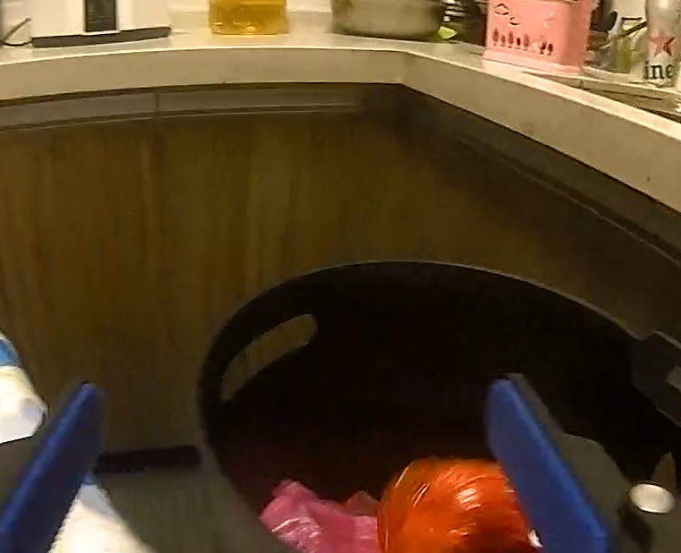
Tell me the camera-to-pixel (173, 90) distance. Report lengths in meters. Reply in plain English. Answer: About 0.682m.
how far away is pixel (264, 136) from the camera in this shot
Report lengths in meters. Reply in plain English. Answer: About 0.752m.
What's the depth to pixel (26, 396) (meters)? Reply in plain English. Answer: About 0.312m from the camera.
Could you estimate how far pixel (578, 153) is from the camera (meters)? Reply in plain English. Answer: Roughly 0.426m.
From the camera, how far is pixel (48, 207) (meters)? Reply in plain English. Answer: The depth is 0.692m.
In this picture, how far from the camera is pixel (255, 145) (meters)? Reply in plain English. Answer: Approximately 0.753m.
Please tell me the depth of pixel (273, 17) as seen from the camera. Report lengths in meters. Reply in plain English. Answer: Depth: 0.980m.
